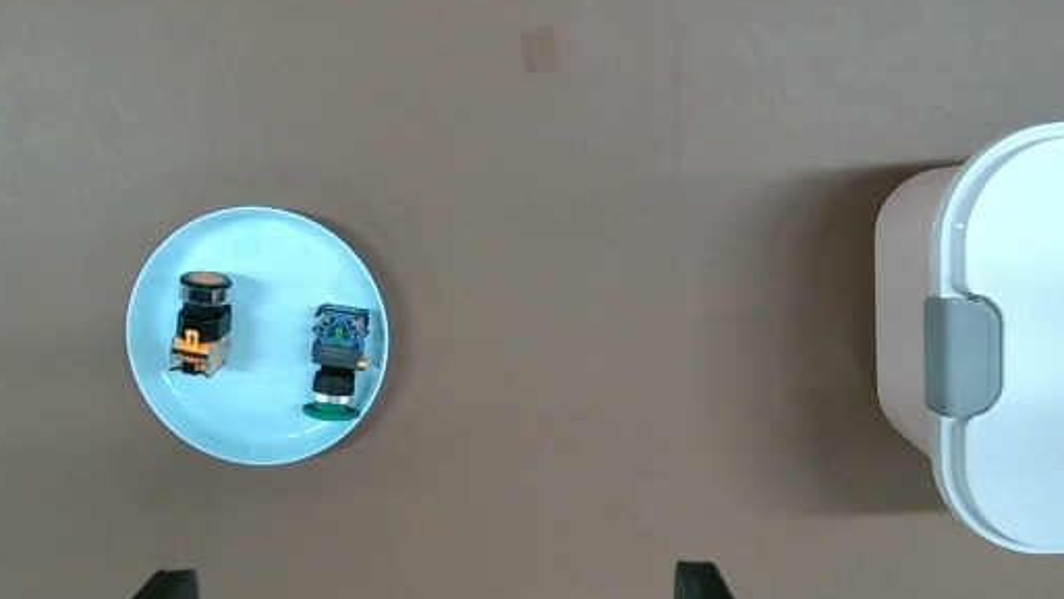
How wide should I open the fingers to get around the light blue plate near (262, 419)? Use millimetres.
188 millimeters.
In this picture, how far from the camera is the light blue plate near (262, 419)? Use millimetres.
589 millimeters.
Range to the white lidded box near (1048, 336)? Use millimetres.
422 millimeters.
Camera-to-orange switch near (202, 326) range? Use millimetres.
546 millimeters.
